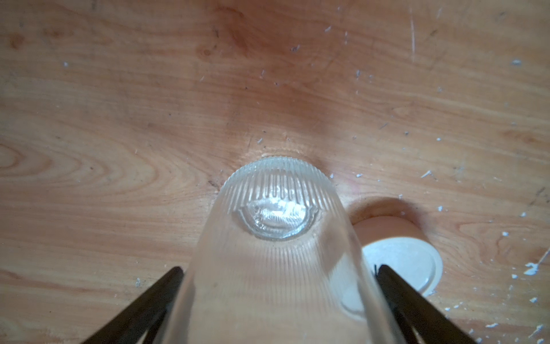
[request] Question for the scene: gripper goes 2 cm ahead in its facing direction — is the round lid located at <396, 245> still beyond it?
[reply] yes
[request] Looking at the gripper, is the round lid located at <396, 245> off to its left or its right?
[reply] right
